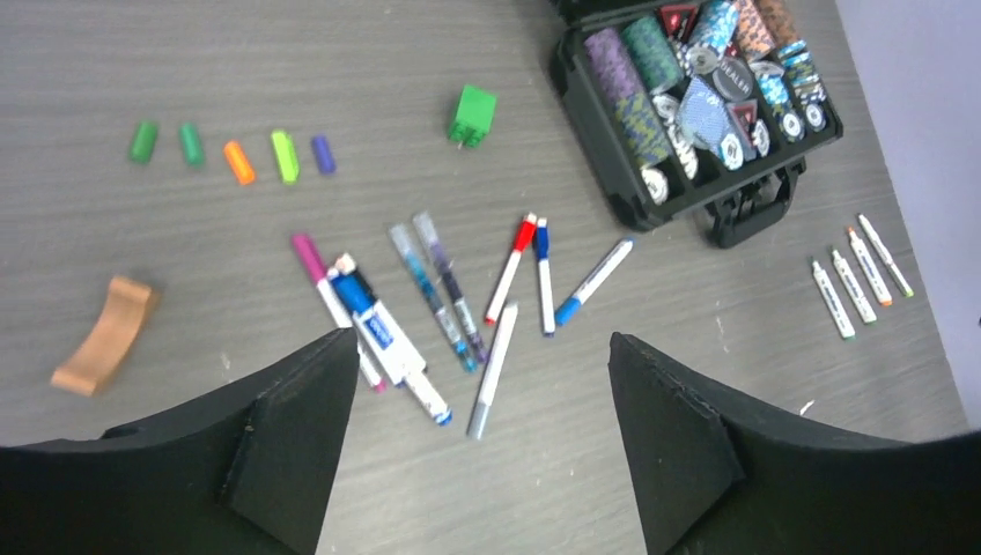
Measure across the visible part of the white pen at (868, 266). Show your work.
Physical span ≈ 11.3 cm
Opposite edges: (848, 227), (888, 305)
Span in the image = √((888 - 848)² + (305 - 227)²) = 88 px
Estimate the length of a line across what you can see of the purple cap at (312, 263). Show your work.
Physical span ≈ 4.1 cm
Opposite edges: (298, 234), (320, 279)
Span in the image = √((320 - 298)² + (279 - 234)²) = 50 px
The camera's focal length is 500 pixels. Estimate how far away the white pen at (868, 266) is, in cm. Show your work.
Distance from the camera = focal length × physical span / span in the image = 500 × 11.3 / 88 = 64.2 cm
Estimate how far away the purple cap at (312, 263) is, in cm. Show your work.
Distance from the camera = focal length × physical span / span in the image = 500 × 4.1 / 50 = 41.0 cm
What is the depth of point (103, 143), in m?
0.368
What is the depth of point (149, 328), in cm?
35.8
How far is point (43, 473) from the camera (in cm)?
4.7
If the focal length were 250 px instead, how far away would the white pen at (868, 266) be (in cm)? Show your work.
Distance from the camera = focal length × physical span / span in the image = 250 × 11.3 / 88 = 32.1 cm
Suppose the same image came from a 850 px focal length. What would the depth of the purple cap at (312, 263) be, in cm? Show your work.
Distance from the camera = focal length × physical span / span in the image = 850 × 4.1 / 50 = 69.7 cm
